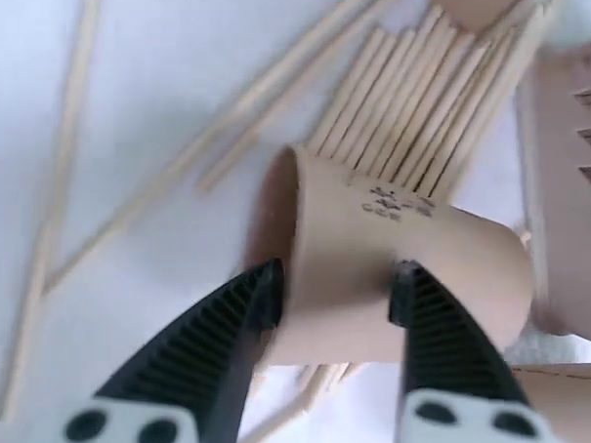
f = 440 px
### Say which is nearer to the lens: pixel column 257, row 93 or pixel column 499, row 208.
Pixel column 257, row 93

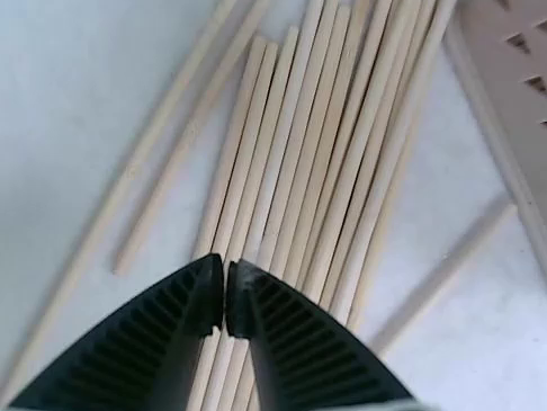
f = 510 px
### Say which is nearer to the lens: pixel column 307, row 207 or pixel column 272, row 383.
Pixel column 272, row 383

